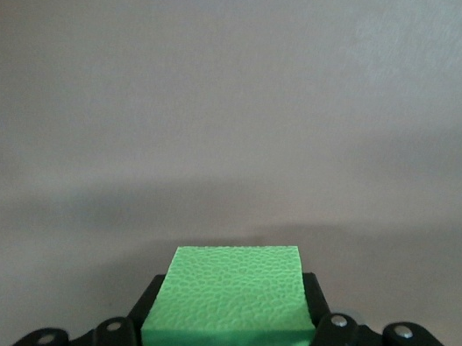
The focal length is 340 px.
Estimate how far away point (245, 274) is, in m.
0.14
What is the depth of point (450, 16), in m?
0.21
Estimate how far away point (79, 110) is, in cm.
22.9
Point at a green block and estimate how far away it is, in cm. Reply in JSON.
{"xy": [230, 311], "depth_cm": 12.0}
